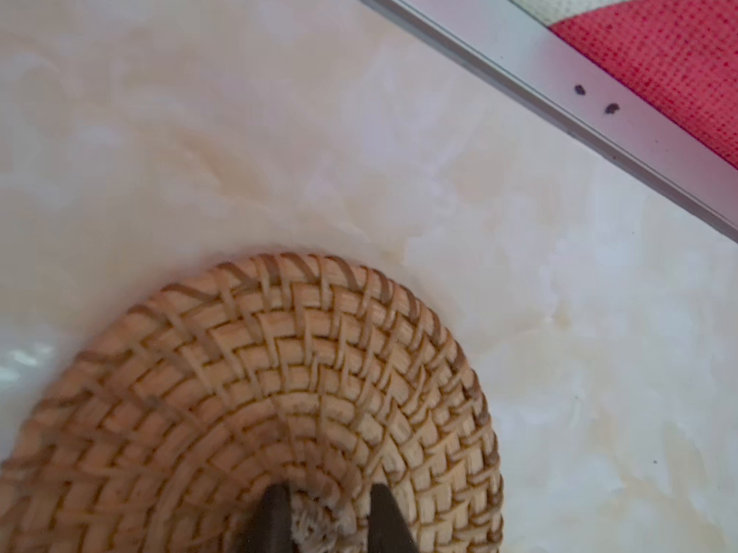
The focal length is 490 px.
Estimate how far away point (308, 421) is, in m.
0.100
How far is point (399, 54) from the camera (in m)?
0.118
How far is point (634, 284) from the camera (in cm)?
14.6
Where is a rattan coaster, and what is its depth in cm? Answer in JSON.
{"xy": [283, 368], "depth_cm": 9.9}
